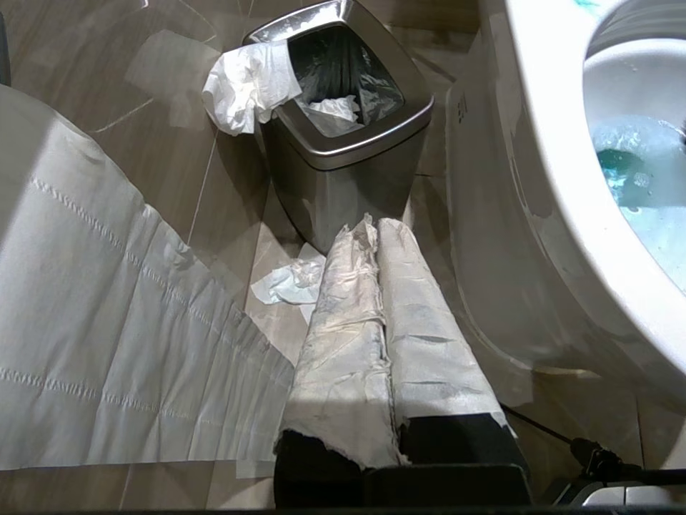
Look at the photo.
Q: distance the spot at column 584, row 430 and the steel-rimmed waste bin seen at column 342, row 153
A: 52.1cm
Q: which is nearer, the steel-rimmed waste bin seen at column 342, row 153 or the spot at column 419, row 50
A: the steel-rimmed waste bin seen at column 342, row 153
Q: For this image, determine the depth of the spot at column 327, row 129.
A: 57.6cm
